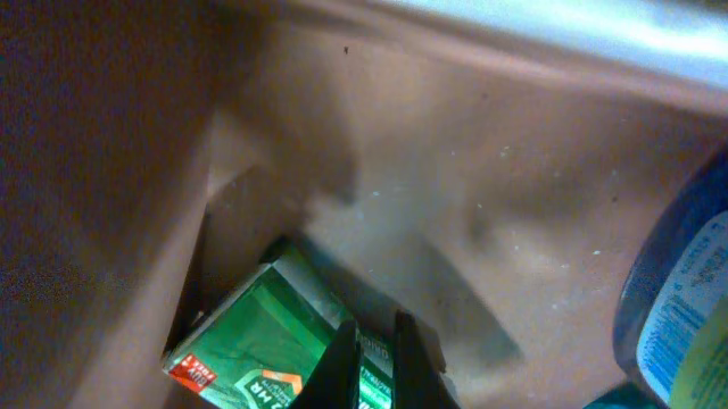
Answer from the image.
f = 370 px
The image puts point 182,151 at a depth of 104 mm.
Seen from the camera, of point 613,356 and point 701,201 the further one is point 613,356.
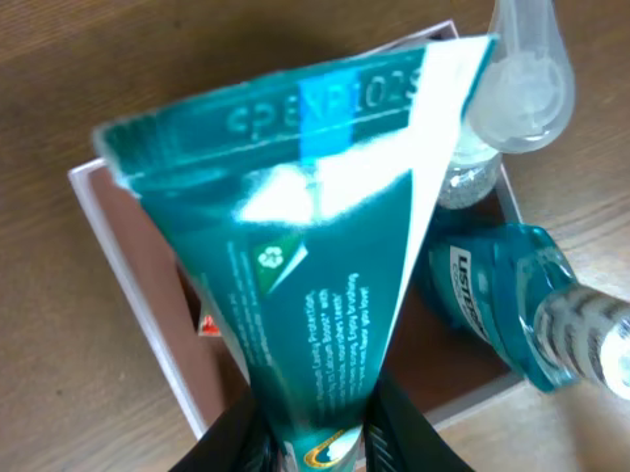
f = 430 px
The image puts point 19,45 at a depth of 268 mm.
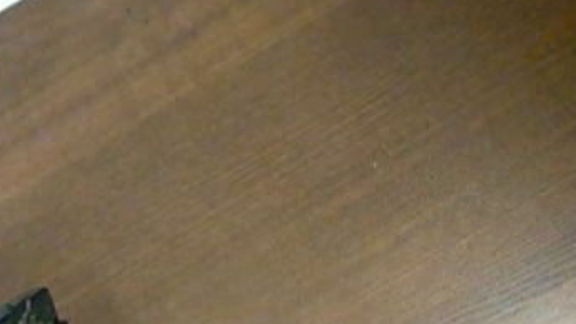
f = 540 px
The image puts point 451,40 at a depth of 426 mm.
